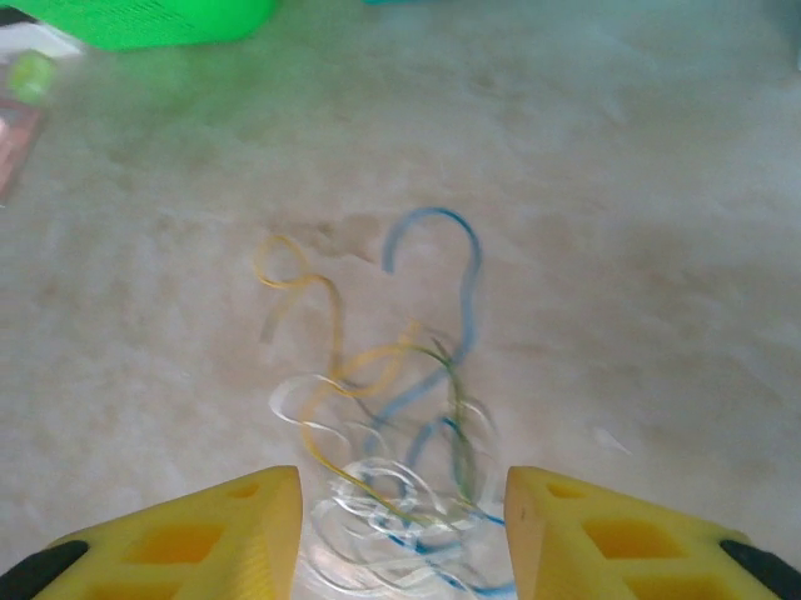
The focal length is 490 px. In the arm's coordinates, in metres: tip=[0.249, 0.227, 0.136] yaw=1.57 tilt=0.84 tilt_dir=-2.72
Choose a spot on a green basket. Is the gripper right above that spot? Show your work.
Green basket: pixel (104, 24)
Going straight down, the gripper lands at: (529, 470)
Error right in the image ≈ -0.260 m
Error up in the image ≈ 0.300 m
Image right, in the arm's axes = (cos(yaw), sin(yaw)) = (cos(1.57), sin(1.57)) = (0.001, 1.000)
Image up, in the arm's axes = (-sin(yaw), cos(yaw)) = (-1.000, 0.001)
Move = error right × image right + error up × image up = -0.260 × (0.001, 1.000) + 0.300 × (-1.000, 0.001) = (-0.300, -0.260) m
Target = tip + move = (0.249, 0.227) + (-0.300, -0.260) = (-0.051, -0.033) m
Distance to move = √((-0.300)² + (-0.260)²) = 0.397 m
Lined up (within 0.02 m)? 0.397 ≥ 0.02, so no
